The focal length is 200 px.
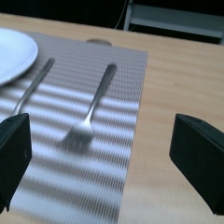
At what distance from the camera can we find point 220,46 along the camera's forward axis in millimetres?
413

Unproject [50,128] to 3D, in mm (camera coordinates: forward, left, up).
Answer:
(196, 62, -16)

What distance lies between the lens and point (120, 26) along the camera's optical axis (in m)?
1.895

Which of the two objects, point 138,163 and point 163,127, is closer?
point 138,163

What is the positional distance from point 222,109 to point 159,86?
78 mm

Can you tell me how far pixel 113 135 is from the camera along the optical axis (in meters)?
0.202

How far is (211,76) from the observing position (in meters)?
0.316

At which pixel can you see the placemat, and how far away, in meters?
[105, 177], 0.167 meters

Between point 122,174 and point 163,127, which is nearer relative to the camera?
point 122,174

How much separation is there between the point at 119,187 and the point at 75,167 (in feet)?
0.130

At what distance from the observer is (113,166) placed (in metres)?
0.175

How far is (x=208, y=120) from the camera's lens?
0.240m

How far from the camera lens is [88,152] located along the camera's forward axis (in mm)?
182

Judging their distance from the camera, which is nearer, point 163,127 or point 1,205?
point 1,205

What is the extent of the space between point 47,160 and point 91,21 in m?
2.001

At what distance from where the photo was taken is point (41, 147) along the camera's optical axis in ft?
0.583

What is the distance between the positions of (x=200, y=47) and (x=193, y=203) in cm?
31.7

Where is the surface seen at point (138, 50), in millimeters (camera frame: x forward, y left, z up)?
(363, -45, 108)

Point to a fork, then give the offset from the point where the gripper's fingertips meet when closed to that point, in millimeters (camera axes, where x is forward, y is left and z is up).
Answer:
(82, 131), offset (87, 22, -12)
